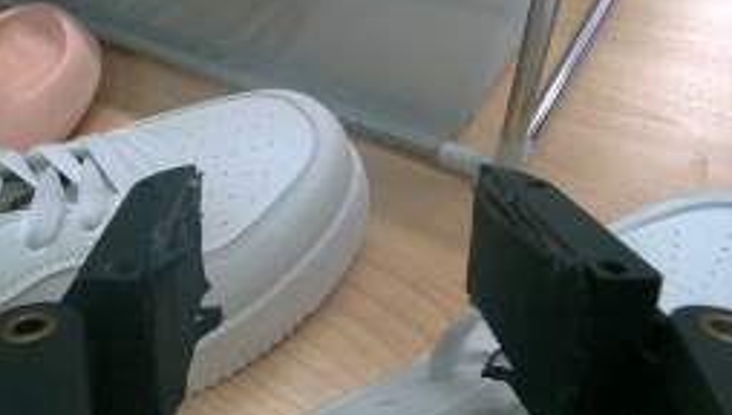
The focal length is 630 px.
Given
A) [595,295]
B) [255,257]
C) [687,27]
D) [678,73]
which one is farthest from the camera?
[687,27]

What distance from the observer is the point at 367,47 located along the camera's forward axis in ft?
1.170

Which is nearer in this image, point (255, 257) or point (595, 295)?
point (595, 295)

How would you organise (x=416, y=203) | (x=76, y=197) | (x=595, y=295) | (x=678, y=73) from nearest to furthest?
(x=595, y=295) < (x=76, y=197) < (x=416, y=203) < (x=678, y=73)

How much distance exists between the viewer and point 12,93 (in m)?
0.277

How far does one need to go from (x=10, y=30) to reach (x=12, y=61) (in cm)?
2.9

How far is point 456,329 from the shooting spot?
0.371 ft

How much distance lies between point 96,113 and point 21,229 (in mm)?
183

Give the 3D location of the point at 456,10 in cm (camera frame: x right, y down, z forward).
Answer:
(5.4, -11.9, 38.2)

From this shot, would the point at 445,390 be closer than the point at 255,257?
Yes

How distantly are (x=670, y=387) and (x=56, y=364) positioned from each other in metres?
0.063

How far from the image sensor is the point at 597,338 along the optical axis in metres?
0.076

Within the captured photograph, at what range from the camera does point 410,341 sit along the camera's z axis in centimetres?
23.5

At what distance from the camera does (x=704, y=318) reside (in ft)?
0.243

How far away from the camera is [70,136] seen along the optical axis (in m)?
0.308

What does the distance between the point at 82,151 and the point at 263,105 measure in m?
0.071

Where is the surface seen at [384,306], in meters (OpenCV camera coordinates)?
(0.006, 0.038, 0.245)

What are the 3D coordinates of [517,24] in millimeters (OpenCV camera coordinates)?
(86, -106, 372)

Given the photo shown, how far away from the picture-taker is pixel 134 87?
335 mm

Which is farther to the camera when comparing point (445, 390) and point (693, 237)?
point (693, 237)

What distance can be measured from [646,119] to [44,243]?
0.278 meters

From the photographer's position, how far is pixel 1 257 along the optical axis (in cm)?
15.0

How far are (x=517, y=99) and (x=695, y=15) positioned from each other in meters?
0.193
